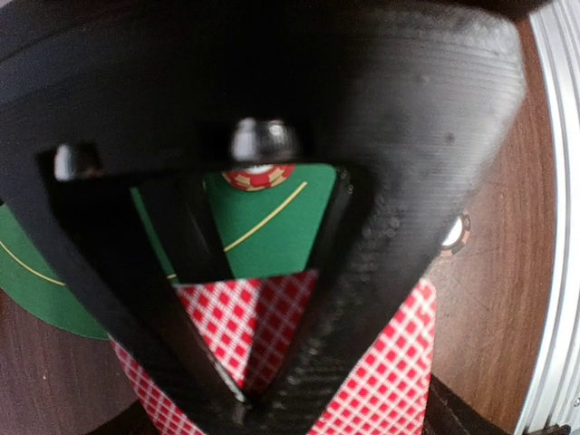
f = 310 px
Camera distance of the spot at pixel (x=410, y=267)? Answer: Along the camera's viewing axis, the spot at pixel (x=410, y=267) is 2.9 centimeters out.
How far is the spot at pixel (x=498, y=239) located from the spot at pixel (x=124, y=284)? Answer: The distance separating the spot at pixel (x=498, y=239) and the spot at pixel (x=124, y=284) is roughly 21.8 centimeters.
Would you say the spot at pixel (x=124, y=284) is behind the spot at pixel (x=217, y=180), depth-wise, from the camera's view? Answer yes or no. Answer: No
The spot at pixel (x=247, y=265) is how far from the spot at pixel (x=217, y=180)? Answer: The distance separating the spot at pixel (x=217, y=180) and the spot at pixel (x=247, y=265) is roughly 5.4 centimeters.
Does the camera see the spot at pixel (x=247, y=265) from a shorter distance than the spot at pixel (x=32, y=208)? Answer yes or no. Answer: No
